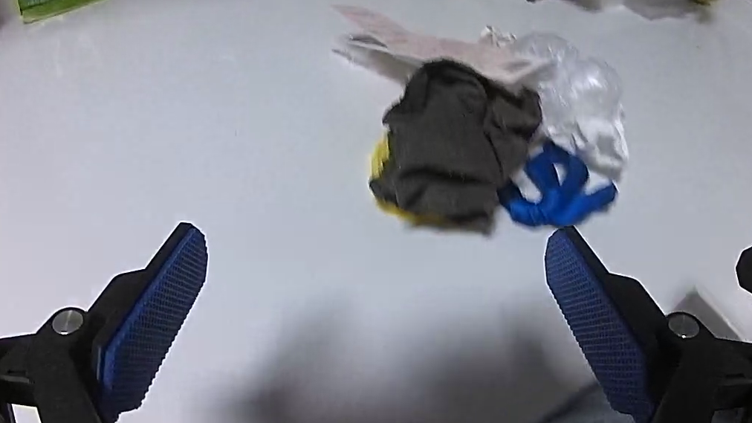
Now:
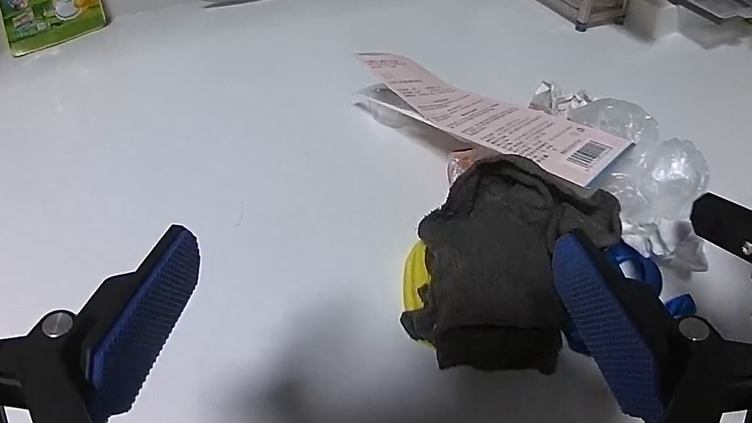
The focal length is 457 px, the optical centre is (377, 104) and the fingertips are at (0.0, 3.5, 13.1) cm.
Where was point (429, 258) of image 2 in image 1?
[390, 138]
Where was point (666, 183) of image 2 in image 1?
[584, 92]
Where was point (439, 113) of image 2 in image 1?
[400, 48]
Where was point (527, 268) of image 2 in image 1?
[468, 138]
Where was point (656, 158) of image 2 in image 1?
[574, 73]
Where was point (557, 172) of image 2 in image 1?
[489, 75]
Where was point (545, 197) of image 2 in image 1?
[479, 88]
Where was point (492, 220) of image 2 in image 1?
[438, 106]
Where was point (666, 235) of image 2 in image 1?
[586, 132]
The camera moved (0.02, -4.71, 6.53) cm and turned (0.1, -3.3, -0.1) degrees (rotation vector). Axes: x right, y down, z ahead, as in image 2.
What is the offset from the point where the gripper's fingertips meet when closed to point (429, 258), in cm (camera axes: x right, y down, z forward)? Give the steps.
Match in image 1: (390, 138)
Lens distortion: small
With the camera's turn undone = (390, 138) rotated by (-0.1, 3.3, 0.1) degrees = (416, 139)
Shift in y = 139 − 258 = -119 px
Pixels from centre = 139 − 104 = 35 px
Depth = (focal length × move down − pixels from centre × move ahead) ÷ shift = (457 × (-4.71) − 35 × 6.53) ÷ (-119) = (-2152.47 − 228.55) ÷ (-119) = -2381.02 ÷ (-119) = 20.0 cm
Right of the camera ≈ 2.3 cm
Down from the camera ≈ 7.0 cm
Offset = (right, down, depth) − fingertips = (2.3, 7.0, 20.0) − (0.0, 3.5, 13.1) = (2.3, 3.5, 6.9) cm
Between the fingers? no
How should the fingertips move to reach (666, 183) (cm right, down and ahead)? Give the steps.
Match in image 1: (584, 92)
Lens distortion: too large to triangulate
Depth by eye ≈ 19.4 cm
Right of the camera ≈ 14.5 cm
Down from the camera ≈ 4.0 cm
Offset = (right, down, depth) − fingertips = (14.5, 4.0, 19.4) − (0.0, 3.5, 13.1) = (14.5, 0.5, 6.3) cm
Between the fingers? no
